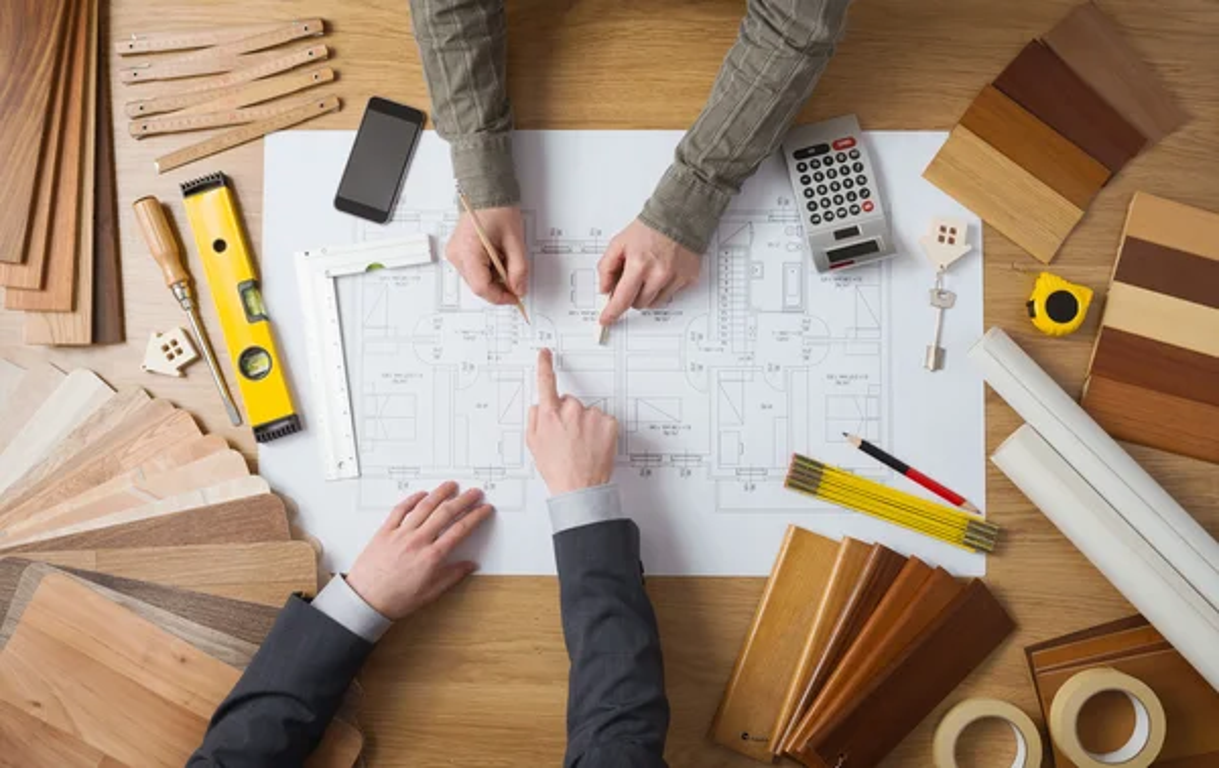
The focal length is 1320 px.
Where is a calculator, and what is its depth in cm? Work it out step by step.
Location: (838, 194)
Edge pixels: (817, 124), (858, 265)
Size in the image = √((858 - 817)² + (265 - 124)²) = 147 px
Real size ≈ 14.9 cm
Depth = focal length · real size / size in the image = 1320 · 14.9 / 147 = 133.8 cm
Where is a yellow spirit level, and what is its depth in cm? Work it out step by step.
Location: (240, 305)
Edge pixels: (204, 177), (277, 437)
Size in the image = √((277 - 204)² + (437 - 177)²) = 270 px
Real size ≈ 27.5 cm
Depth = focal length · real size / size in the image = 1320 · 27.5 / 270 = 134.4 cm
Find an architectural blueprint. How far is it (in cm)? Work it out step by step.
Location: (651, 364)
Edge pixels: (279, 328), (980, 389)
Size in the image = √((980 - 279)² + (389 - 328)²) = 704 px
Real size ≈ 71.5 cm
Depth = focal length · real size / size in the image = 1320 · 71.5 / 704 = 134.1 cm
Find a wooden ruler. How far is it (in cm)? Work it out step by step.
Location: (230, 94)
Edge pixels: (126, 114), (334, 76)
Size in the image = √((334 - 126)² + (114 - 76)²) = 211 px
Real size ≈ 21.8 cm
Depth = focal length · real size / size in the image = 1320 · 21.8 / 211 = 136.4 cm
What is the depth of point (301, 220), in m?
1.36
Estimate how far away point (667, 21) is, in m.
1.38
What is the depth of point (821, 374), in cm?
134.0
